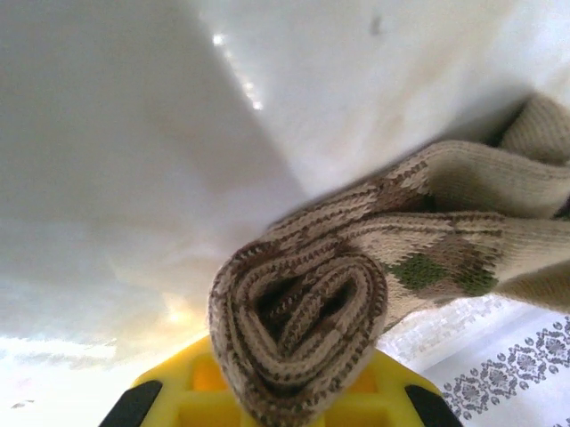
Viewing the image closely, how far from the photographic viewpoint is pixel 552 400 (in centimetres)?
62.9

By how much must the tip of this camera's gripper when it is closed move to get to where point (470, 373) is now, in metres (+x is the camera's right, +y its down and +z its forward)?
(0.380, 0.278, 0.596)

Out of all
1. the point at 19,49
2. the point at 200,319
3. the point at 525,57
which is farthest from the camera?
the point at 200,319

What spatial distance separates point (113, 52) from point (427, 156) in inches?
2.29

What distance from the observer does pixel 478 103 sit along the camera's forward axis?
6.7 centimetres

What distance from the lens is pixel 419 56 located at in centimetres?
5.2

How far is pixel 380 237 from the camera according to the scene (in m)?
0.074

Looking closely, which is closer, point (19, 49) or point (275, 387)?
point (19, 49)

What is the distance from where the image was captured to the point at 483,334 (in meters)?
0.705

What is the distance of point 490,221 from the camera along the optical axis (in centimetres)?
7.2

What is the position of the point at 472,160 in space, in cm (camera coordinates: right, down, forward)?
(3.9, -1.1, 7.0)

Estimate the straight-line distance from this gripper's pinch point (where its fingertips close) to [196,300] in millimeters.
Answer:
29

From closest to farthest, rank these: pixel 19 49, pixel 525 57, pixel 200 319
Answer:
pixel 19 49, pixel 525 57, pixel 200 319

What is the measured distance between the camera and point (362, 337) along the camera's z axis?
67 mm

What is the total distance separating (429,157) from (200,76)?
0.049 m

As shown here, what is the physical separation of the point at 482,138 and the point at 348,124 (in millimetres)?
41

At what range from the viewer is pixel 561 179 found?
66 millimetres

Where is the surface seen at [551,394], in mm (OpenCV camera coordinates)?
(497, 325, 632)

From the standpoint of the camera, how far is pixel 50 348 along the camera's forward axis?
6.9 cm

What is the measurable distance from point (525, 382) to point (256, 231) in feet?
2.658

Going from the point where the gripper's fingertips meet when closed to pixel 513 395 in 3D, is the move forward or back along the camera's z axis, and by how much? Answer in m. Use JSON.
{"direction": "forward", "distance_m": 0.558}

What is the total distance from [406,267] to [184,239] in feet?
0.165

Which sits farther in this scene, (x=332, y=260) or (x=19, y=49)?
(x=332, y=260)

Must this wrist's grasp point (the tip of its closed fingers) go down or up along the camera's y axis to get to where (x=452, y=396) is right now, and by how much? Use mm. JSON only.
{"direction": "down", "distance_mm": 322}

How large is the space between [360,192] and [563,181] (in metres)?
0.039

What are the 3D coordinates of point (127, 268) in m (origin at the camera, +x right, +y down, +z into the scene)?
(-0.026, 0.009, 0.060)

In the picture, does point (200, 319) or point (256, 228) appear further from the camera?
point (200, 319)
